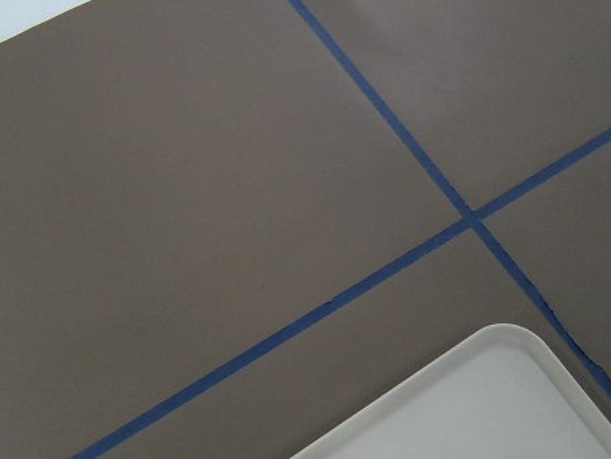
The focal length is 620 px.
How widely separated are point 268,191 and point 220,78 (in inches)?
5.06

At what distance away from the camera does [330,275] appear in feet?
1.596

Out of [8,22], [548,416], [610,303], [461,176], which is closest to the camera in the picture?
[548,416]

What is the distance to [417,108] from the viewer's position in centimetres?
54.7

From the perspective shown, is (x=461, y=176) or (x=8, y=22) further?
(x=8, y=22)

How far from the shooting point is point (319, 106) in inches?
21.88

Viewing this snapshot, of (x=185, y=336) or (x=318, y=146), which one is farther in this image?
(x=318, y=146)

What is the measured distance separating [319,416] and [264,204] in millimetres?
177

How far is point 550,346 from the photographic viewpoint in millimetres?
449

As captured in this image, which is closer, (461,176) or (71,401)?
(71,401)

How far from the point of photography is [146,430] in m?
0.448

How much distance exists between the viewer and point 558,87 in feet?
1.786

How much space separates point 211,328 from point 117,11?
1.122 feet

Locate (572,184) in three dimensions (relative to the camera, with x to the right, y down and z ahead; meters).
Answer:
(0.219, -0.037, 0.504)

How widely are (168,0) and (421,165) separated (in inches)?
12.04

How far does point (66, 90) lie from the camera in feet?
1.919

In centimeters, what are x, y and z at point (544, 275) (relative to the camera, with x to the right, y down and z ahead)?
(18.4, 3.6, 47.2)

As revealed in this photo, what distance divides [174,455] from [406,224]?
0.245 m

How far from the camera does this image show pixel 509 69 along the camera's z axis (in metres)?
0.558

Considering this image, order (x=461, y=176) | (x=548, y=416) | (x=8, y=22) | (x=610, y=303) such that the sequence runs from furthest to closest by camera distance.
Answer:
(x=8, y=22), (x=461, y=176), (x=610, y=303), (x=548, y=416)

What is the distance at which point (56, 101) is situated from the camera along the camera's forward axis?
0.580m

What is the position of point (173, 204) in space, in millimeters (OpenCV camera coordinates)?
(-110, -21, 525)

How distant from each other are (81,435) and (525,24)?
514mm
